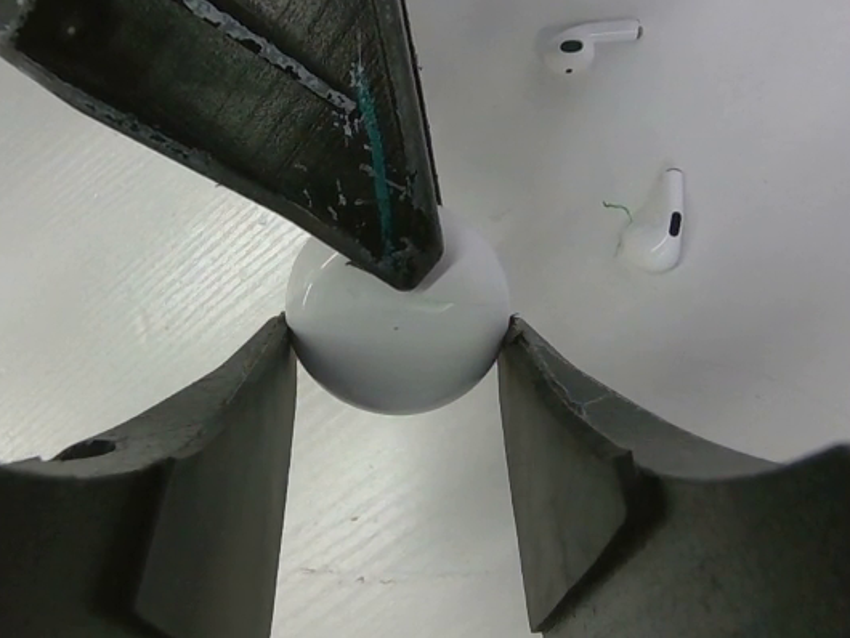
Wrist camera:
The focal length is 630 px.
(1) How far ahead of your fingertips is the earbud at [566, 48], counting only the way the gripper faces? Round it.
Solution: Approximately 0.09 m.
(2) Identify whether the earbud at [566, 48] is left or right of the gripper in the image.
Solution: Right.
